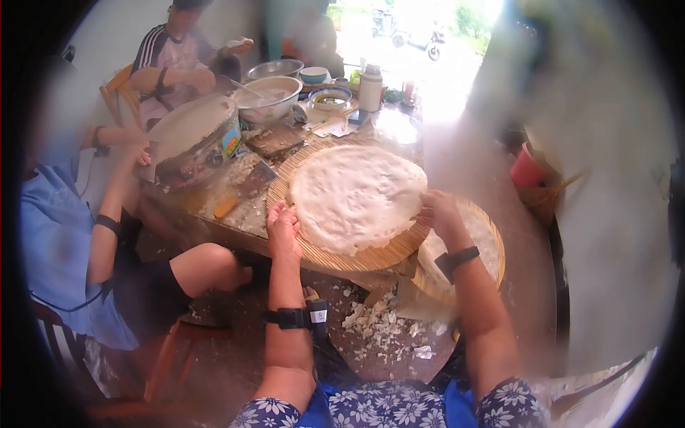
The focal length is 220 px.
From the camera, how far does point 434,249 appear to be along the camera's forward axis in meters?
0.662

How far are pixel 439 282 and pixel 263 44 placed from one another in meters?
2.258

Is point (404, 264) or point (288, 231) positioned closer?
point (288, 231)

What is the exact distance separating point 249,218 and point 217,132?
0.255 meters

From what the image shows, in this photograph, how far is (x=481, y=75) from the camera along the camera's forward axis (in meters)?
1.578

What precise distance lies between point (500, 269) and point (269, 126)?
3.227 feet

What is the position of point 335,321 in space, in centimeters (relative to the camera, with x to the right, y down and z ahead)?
(-6.9, 43.1, 79.1)

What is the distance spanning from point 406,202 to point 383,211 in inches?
2.30

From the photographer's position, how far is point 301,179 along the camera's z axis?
0.555 meters

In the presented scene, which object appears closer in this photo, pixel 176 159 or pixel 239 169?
pixel 176 159

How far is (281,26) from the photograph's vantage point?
3.747 ft

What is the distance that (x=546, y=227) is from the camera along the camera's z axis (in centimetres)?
108.8

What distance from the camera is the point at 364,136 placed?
708 mm

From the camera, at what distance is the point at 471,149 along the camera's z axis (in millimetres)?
1588

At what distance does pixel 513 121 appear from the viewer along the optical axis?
148.0 cm

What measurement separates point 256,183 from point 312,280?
497 mm

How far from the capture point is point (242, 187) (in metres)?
0.535

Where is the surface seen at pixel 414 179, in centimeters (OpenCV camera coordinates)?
(15.4, -8.6, 53.5)

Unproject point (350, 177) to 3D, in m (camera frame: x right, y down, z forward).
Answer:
(-0.007, -0.096, 0.583)

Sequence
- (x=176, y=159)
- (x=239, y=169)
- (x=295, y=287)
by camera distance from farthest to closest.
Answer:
(x=239, y=169), (x=176, y=159), (x=295, y=287)

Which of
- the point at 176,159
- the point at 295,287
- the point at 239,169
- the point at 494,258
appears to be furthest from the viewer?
the point at 494,258

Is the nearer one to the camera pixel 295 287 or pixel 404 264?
pixel 295 287

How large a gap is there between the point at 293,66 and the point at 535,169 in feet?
5.674
